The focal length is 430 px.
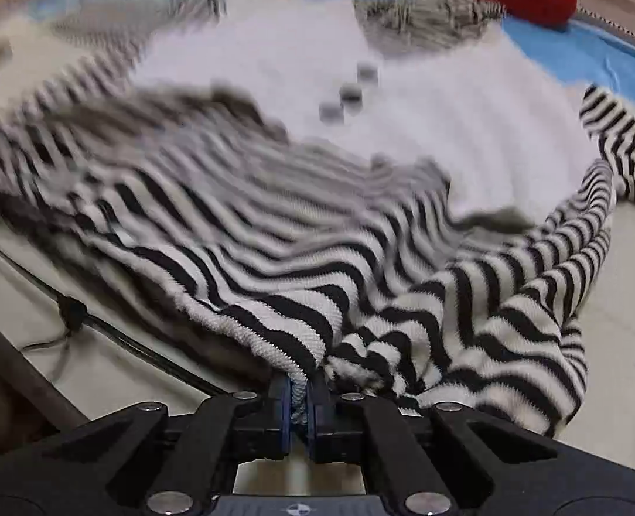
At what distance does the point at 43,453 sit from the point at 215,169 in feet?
0.762

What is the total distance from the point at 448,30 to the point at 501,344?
500 millimetres

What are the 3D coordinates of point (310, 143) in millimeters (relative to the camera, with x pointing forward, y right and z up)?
(312, -4, 83)

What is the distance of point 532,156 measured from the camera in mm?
324

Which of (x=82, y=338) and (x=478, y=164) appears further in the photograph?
(x=478, y=164)

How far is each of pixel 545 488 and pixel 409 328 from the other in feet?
0.430

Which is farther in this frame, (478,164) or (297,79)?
(297,79)

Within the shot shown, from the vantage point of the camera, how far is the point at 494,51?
0.499 m

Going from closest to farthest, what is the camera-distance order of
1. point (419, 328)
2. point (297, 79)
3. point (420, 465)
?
point (420, 465) < point (419, 328) < point (297, 79)

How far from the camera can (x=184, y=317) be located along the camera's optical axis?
0.199m

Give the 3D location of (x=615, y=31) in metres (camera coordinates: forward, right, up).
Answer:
(0.911, 0.853, 0.650)

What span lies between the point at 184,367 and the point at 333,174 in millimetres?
153

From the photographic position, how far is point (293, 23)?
51.7 centimetres

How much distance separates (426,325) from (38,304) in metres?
0.211

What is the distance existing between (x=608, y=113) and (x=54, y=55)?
2.342ft

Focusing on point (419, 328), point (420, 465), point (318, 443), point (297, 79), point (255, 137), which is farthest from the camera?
point (297, 79)

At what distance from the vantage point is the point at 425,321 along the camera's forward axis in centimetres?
18.9

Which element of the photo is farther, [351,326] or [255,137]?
[255,137]

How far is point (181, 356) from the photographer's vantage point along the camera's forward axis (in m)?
0.201

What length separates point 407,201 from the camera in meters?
0.253

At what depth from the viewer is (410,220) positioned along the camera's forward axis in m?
0.244

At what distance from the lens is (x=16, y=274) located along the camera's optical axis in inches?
9.02

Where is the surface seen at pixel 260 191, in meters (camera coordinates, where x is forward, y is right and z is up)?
(0.263, -0.034, 0.041)
